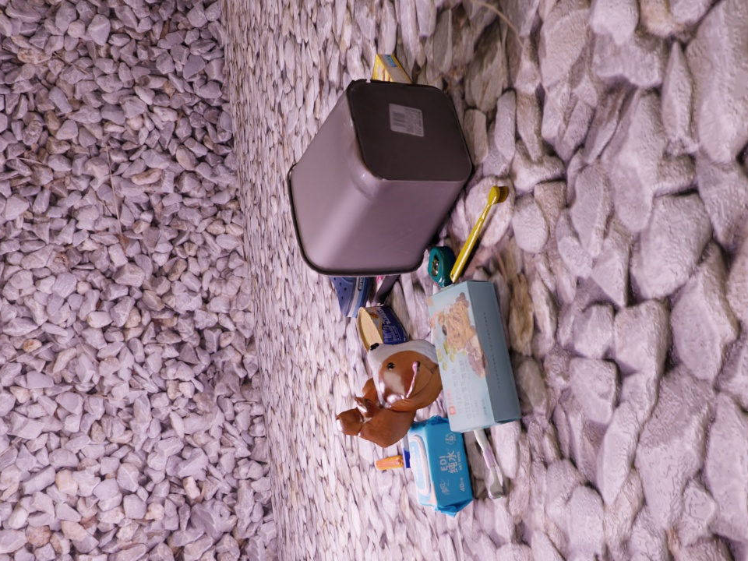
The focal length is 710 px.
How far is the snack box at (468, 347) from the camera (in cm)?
86.3
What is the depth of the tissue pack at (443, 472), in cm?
102.2
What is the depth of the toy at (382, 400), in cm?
99.8
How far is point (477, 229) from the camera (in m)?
0.882
